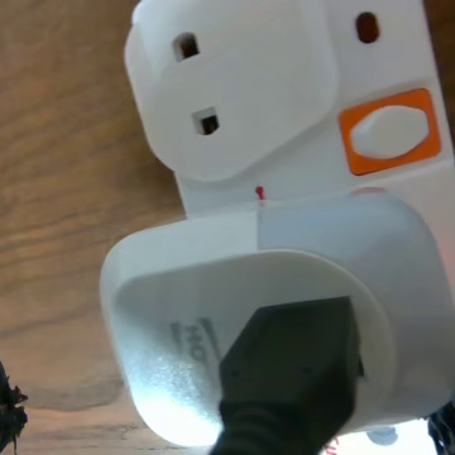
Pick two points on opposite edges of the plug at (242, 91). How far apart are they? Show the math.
Physical size ≈ 4.8 cm
Endpoints: (134, 91), (336, 91)
Apparent size = 336 - 134 = 202 px
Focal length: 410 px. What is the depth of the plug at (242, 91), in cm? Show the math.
Depth = focal length * physical size / apparent size = 410 * 4.8 / 202 = 9.7 cm
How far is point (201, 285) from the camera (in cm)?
7.7
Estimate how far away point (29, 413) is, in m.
0.177
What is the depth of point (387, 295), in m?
0.068
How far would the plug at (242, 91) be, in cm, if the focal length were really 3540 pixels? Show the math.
Depth = focal length * physical size / apparent size = 3540 * 4.8 / 202 = 84.1 cm
